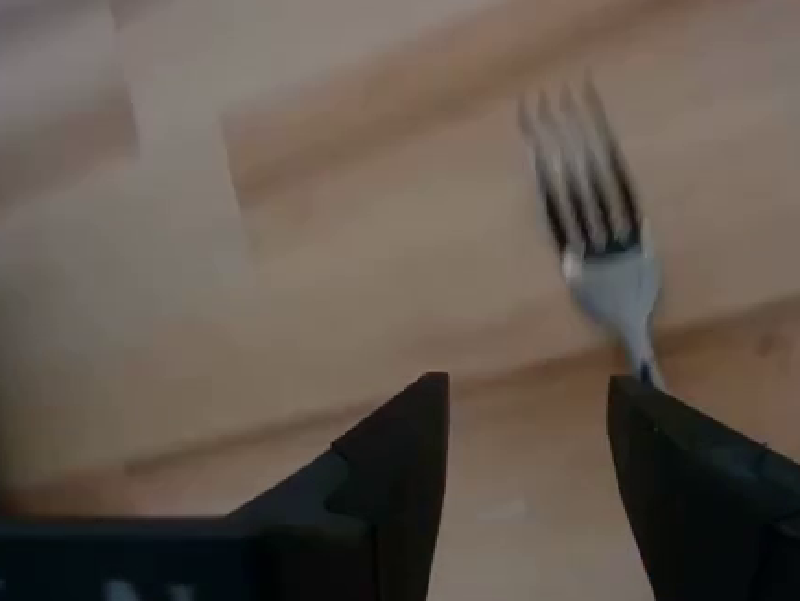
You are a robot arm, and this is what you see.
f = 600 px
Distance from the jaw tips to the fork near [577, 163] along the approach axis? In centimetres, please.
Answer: It's 5.1 centimetres.
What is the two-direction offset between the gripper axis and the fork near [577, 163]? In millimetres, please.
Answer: It's 13 millimetres right and 37 millimetres up.
